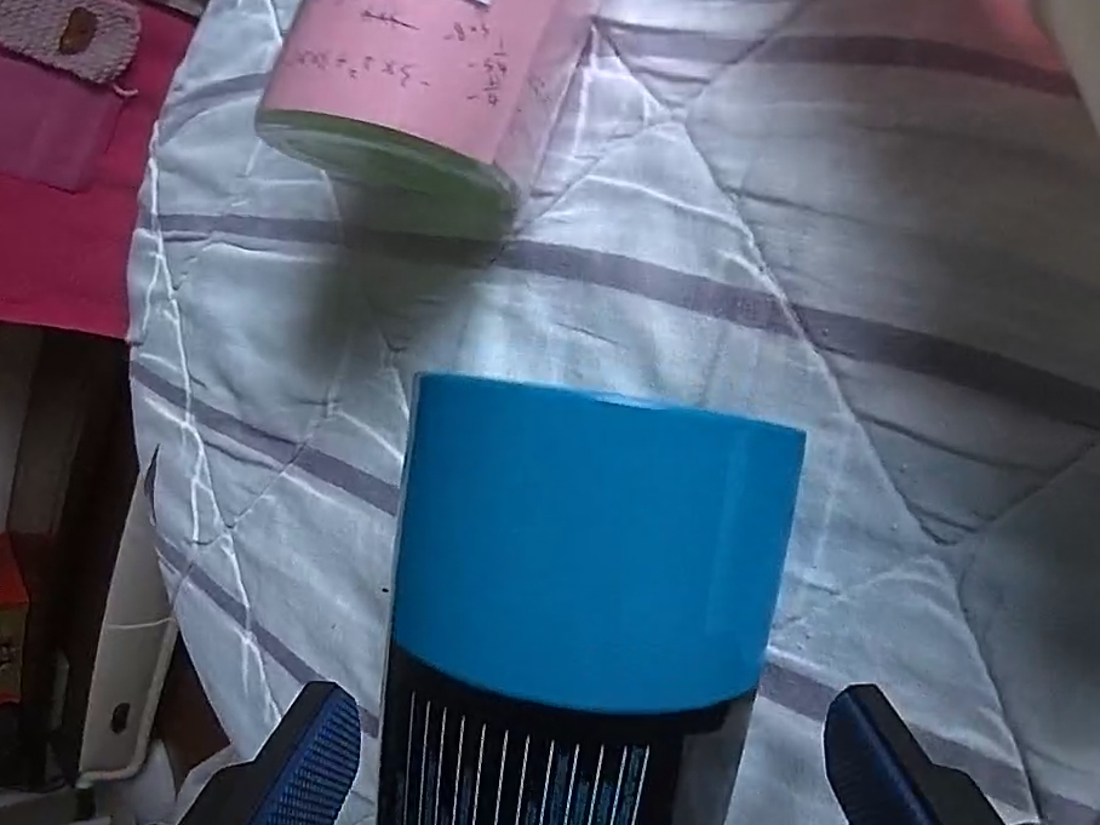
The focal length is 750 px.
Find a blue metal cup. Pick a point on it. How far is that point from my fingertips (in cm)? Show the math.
Where the fingertips would meet: at (594, 708), depth ≈ 12.9 cm
Blue metal cup: at (591, 550), depth ≈ 9.4 cm
Ahead = object depth - fingertip depth = 9.4 - 12.9 = -3.5 cm
Right of the fingertips ≈ -0.1 cm
Down from the fingertips ≈ -3.0 cm
Distance = √(ahead² + right² + down²) = √((-3.5)² + (-0.1)² + (-3.0)²) = 4.6 cm
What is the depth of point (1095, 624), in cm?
10.5
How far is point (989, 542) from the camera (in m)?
0.117
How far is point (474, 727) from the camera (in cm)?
9.9
